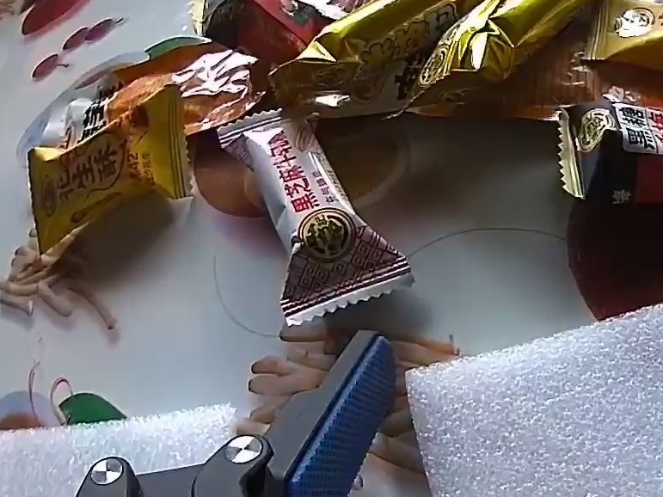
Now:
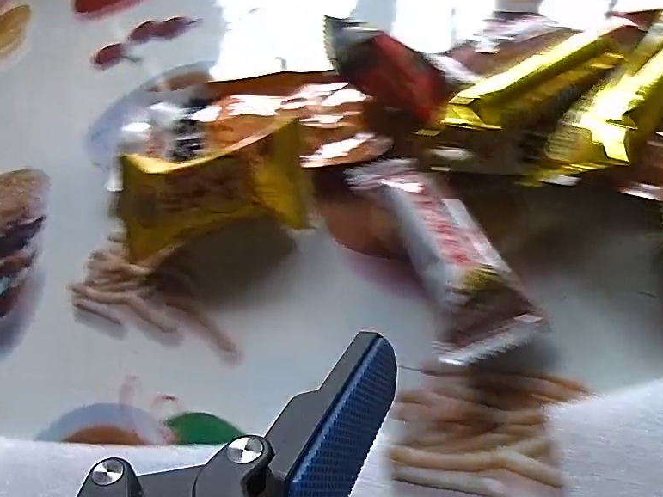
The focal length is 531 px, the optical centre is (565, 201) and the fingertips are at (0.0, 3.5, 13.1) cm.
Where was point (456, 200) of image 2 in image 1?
[314, 144]
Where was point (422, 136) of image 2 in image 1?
[279, 79]
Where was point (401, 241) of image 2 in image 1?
[261, 196]
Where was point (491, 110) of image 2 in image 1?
[356, 43]
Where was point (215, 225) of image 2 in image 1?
[106, 205]
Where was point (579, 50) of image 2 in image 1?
out of view
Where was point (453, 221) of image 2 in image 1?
[308, 165]
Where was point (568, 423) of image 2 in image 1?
[431, 393]
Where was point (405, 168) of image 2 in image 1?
[270, 118]
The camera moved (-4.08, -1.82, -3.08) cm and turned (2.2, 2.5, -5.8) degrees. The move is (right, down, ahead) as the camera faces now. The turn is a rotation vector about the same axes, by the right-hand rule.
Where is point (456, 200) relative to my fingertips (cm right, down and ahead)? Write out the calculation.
Match in image 1: (314, 144)
Lens distortion: too large to triangulate
Estimated depth ≈ 16.8 cm
Right of the camera = (x - centre x) × depth / focal length = (456 - 565) × 16.8 / 531 = -3.4 cm
Down from the camera = (y - centre y) × depth / focal length = (200 - 201) × 16.8 / 531 = 0.0 cm
From the fingertips = (right, down, depth) - fingertips = (-3.4, 0.0, 16.8) - (0.0, 3.5, 13.1) = (-3.4, -3.5, 3.7) cm
Between the fingers? no
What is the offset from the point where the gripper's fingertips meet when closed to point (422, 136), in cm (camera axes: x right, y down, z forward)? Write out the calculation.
Match in image 1: (279, 79)
Lens distortion: too large to triangulate
Estimated depth ≈ 17.5 cm
Right of the camera ≈ -4.9 cm
Down from the camera ≈ -2.2 cm
From the fingertips = (right, down, depth) - fingertips = (-4.9, -2.2, 17.5) - (0.0, 3.5, 13.1) = (-4.9, -5.7, 4.4) cm
Between the fingers? no
